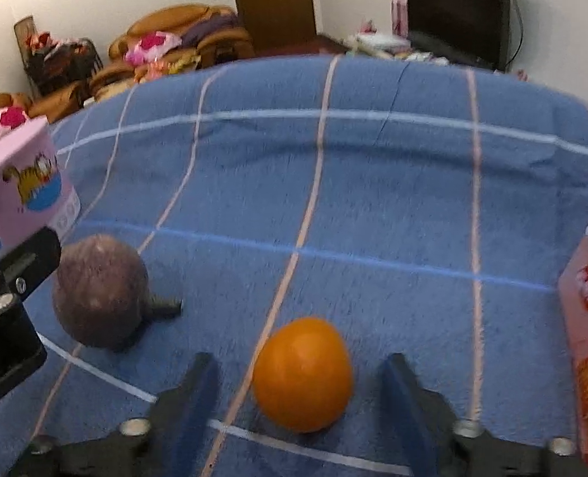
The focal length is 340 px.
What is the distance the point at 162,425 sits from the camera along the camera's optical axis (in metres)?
0.071

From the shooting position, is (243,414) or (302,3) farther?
(302,3)

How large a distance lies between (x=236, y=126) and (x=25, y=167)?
0.493 feet

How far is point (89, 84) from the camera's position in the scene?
272.2cm

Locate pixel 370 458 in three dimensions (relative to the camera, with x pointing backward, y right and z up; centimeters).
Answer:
(-9.8, 2.6, -7.5)

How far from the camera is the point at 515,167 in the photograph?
0.160m

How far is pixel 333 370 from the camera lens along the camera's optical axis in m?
0.101

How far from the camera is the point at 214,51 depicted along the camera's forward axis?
2668 mm

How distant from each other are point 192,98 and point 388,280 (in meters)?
0.189

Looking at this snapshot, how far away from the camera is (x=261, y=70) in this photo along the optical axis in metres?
0.223

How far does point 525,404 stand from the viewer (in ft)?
0.328

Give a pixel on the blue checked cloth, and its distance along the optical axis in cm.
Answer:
[350,200], 18.7 cm

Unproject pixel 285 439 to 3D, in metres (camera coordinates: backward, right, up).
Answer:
(-0.108, -0.003, -0.071)

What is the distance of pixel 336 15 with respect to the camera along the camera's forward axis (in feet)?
10.035

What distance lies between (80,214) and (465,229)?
0.272m

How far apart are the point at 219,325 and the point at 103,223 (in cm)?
13.5

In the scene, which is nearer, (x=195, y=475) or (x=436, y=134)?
(x=195, y=475)

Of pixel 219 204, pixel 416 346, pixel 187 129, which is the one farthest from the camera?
pixel 187 129
